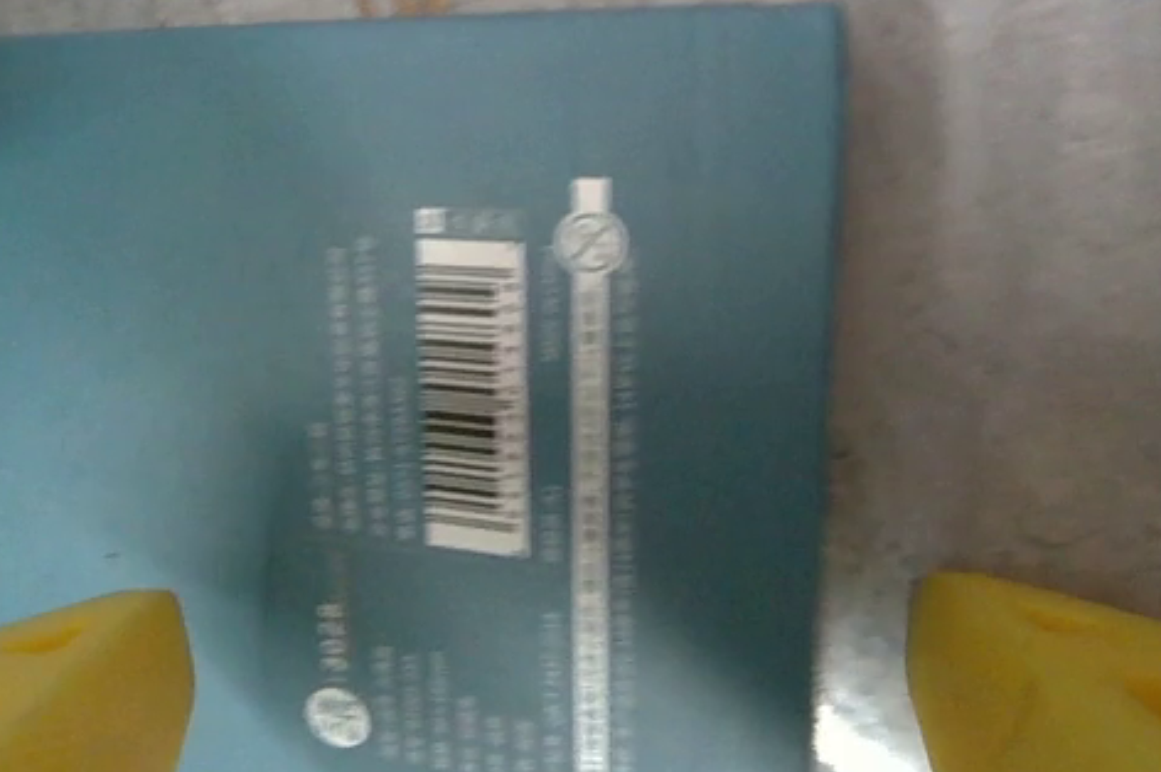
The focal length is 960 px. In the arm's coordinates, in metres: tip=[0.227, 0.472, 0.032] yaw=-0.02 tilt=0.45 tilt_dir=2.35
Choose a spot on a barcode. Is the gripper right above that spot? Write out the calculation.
Barcode: at (475, 387)
Spot straight below the gripper: (548, 627)
Error right in the image ≈ -0.005 m
Error up in the image ≈ 0.025 m
Image right, in the arm's axes = (cos(yaw), sin(yaw)) = (cos(-0.02), sin(-0.02)) = (1.000, -0.020)
Image up, in the arm's axes = (-sin(yaw), cos(yaw)) = (0.020, 1.000)
Move = error right × image right + error up × image up = -0.005 × (1.000, -0.020) + 0.025 × (0.020, 1.000) = (-0.005, 0.025) m
Goal = tip + move = (0.227, 0.472) + (-0.005, 0.025) = (0.222, 0.497) m
Length of the move = √((-0.005)² + 0.025²) = 0.025 m
Lined up (within 0.02 m)? 0.025 ≥ 0.02, so no
